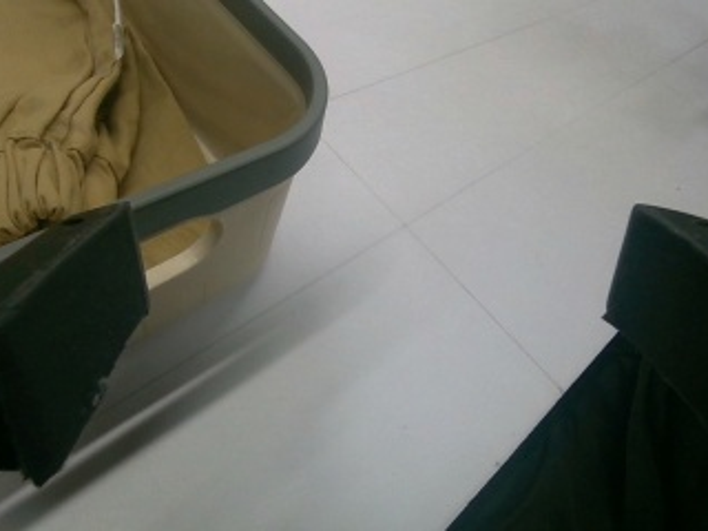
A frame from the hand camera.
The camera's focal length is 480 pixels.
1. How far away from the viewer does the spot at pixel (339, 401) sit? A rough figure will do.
About 0.18 meters.
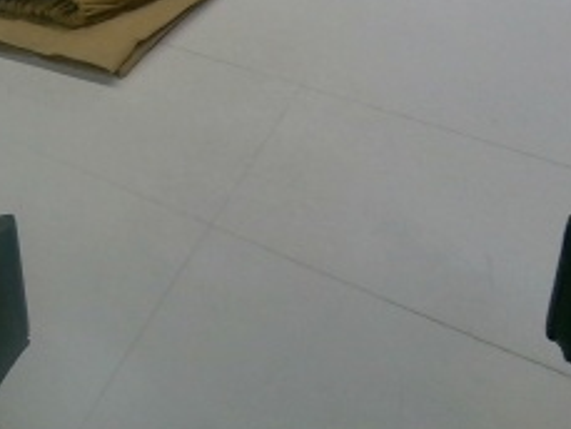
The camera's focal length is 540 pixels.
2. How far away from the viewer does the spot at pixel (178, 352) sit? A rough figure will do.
About 0.20 meters.
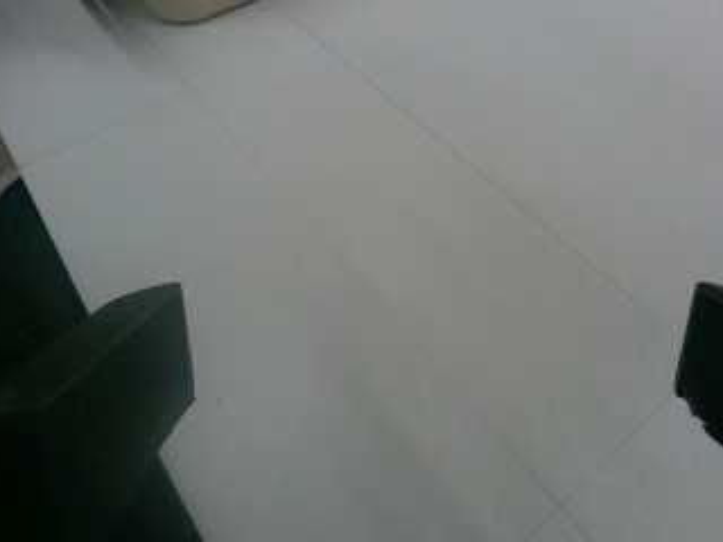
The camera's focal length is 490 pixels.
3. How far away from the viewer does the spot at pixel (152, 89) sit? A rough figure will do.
About 0.31 meters.
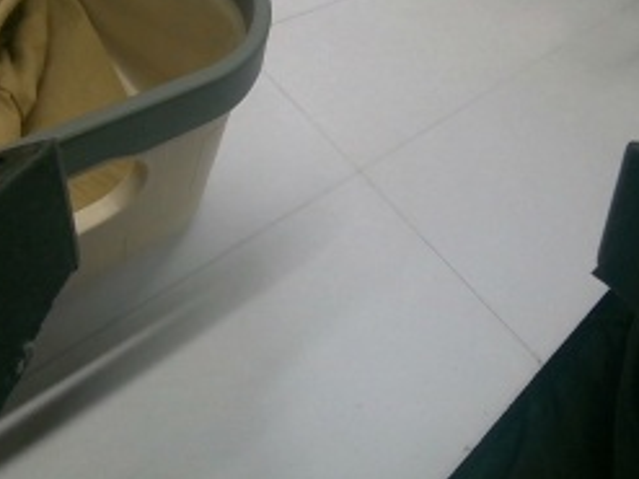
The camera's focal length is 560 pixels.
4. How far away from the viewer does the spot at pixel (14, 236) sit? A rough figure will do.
About 0.07 meters.
